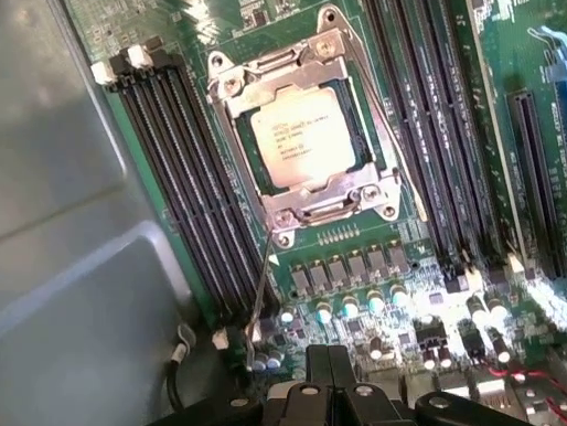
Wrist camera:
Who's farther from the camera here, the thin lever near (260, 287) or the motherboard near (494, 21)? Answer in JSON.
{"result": "thin lever"}
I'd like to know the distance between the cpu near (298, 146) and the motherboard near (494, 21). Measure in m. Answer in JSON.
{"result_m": 0.099}
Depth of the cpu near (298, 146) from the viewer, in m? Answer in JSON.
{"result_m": 0.206}
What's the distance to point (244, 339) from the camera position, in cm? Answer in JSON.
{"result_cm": 24.0}
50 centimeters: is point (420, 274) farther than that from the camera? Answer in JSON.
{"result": false}
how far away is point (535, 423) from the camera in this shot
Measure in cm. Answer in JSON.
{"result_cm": 20.2}
